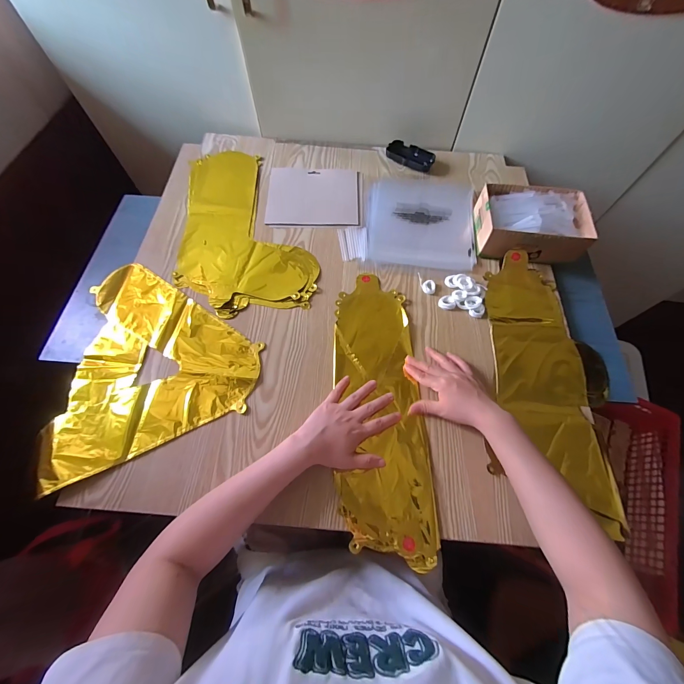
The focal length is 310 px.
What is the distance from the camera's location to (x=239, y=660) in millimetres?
244

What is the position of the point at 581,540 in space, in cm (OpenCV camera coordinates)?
(25.4, 21.1, 33.2)

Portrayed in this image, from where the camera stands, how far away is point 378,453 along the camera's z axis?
455 mm

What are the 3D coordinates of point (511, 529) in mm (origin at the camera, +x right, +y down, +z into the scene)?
(227, 252, 420)

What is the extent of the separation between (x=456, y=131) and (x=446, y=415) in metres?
0.667

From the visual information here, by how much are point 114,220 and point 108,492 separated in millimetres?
551

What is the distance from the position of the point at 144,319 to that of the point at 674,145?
1.179 meters

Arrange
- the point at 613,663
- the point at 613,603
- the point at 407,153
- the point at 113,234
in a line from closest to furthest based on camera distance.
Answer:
1. the point at 613,663
2. the point at 613,603
3. the point at 113,234
4. the point at 407,153

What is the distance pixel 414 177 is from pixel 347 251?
0.280m

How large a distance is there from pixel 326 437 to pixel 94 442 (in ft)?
1.130

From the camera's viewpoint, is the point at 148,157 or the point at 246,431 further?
the point at 148,157

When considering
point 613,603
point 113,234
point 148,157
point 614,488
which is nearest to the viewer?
point 613,603

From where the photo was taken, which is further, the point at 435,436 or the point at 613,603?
the point at 435,436

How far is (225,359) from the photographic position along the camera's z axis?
1.704 feet

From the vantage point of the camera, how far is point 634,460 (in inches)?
32.22

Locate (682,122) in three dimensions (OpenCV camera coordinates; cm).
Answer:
(72.2, -46.5, 66.3)

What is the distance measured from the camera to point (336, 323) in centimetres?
54.9

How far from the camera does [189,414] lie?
482 millimetres

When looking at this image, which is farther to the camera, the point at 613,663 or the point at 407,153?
the point at 407,153

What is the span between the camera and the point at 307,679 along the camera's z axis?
0.228 m

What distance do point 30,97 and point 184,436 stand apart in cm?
107.6

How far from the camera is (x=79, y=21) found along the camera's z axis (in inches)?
28.53

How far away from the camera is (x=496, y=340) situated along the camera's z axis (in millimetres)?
537
